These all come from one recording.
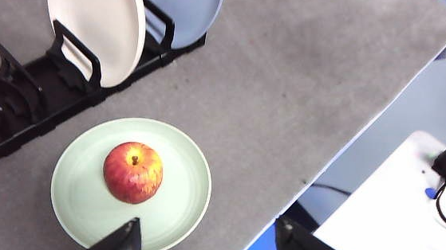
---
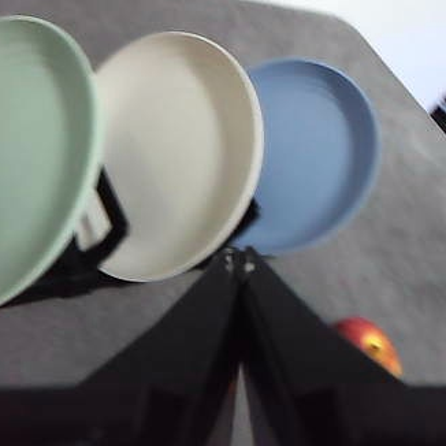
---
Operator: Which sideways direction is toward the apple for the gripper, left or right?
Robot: right
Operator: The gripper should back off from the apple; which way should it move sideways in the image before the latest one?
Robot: right
